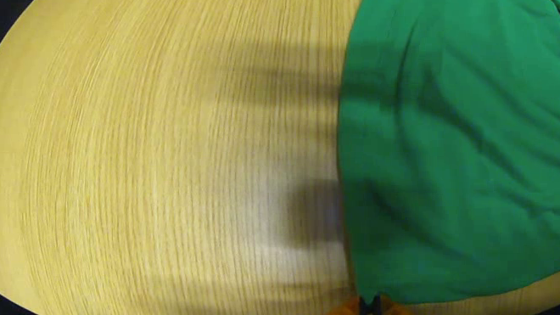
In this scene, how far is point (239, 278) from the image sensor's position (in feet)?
0.443

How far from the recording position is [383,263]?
0.131m

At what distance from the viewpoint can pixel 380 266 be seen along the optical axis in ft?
0.431

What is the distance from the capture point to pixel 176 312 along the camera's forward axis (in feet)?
0.442

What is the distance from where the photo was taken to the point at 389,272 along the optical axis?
0.129 meters

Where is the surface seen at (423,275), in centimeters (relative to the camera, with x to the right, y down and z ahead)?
(7.7, 7.5, 12.2)

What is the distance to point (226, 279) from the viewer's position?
135mm

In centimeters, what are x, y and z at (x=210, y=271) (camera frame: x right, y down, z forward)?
(-4.3, 6.9, 13.7)

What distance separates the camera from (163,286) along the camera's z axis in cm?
13.9

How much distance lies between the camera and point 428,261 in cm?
12.3

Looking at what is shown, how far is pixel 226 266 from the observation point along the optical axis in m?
0.137
